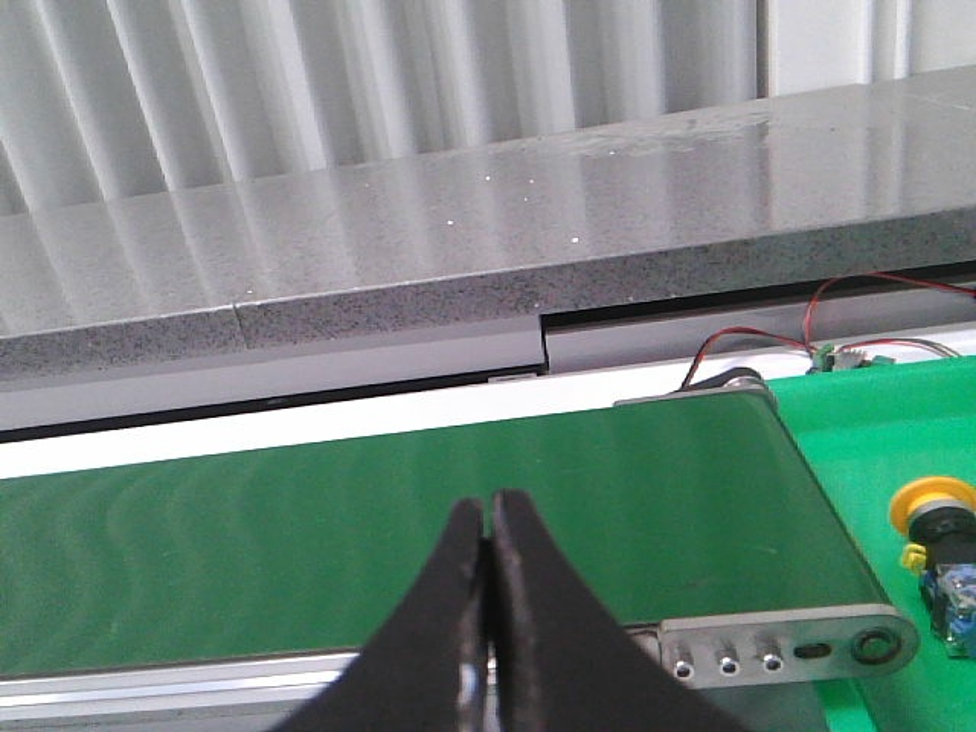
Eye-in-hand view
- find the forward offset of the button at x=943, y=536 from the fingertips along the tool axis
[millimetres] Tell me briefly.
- Still 186mm.
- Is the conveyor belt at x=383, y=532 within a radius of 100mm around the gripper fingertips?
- Nope.
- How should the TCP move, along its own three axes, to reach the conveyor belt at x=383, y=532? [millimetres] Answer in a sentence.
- Shift 48mm to the left, 119mm down and 180mm forward.
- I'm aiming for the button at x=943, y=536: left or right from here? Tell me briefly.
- Confirmed: right.
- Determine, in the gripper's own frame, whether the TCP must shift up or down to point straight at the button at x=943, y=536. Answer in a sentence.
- For pointing at the button at x=943, y=536, the required vertical shift in gripper coordinates is down.
